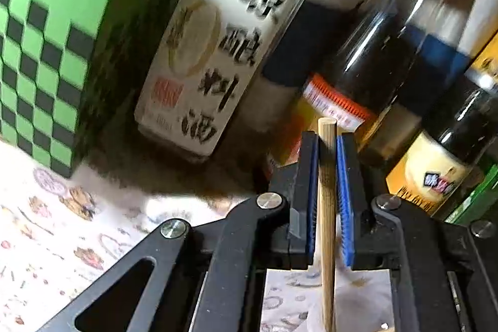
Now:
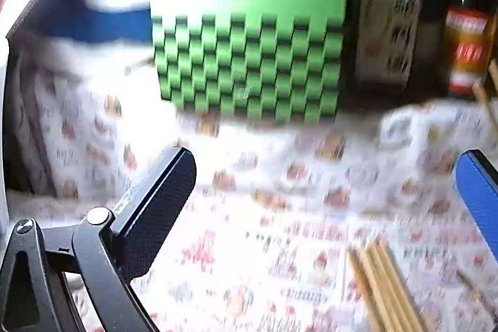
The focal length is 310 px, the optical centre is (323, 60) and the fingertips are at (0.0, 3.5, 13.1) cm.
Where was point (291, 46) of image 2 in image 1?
[20, 42]
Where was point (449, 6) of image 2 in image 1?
[319, 69]
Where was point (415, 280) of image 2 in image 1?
out of view
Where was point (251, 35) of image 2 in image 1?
out of view
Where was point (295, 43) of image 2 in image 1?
[26, 40]
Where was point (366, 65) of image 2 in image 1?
[152, 111]
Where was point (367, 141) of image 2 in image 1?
[125, 217]
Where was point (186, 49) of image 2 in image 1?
out of view
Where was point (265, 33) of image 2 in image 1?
out of view
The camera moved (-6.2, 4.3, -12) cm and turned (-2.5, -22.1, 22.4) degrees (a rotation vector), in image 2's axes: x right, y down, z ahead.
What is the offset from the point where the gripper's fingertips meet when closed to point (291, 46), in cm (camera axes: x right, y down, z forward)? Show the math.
Same point in image 1: (20, 42)
Lens distortion: too large to triangulate
Depth by eye ≈ 25.7 cm
Right of the camera = (x - centre x) × depth / focal length = (291 - 323) × 25.7 / 310 = -2.7 cm
Down from the camera = (y - centre y) × depth / focal length = (46 - 60) × 25.7 / 310 = -1.2 cm
Offset = (right, down, depth) - fingertips = (-2.7, -1.2, 25.7) - (0.0, 3.5, 13.1) = (-2.7, -4.7, 12.6) cm
Is that point where the fingertips would close? no
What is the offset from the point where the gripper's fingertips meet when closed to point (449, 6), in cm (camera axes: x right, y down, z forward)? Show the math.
Same point in image 1: (319, 69)
Lens distortion: too large to triangulate
Depth by eye ≈ 31.8 cm
Right of the camera ≈ 13.9 cm
Down from the camera ≈ -6.0 cm
Offset = (right, down, depth) - fingertips = (13.9, -6.0, 31.8) - (0.0, 3.5, 13.1) = (13.9, -9.5, 18.7) cm
Is that point where the fingertips would close? no
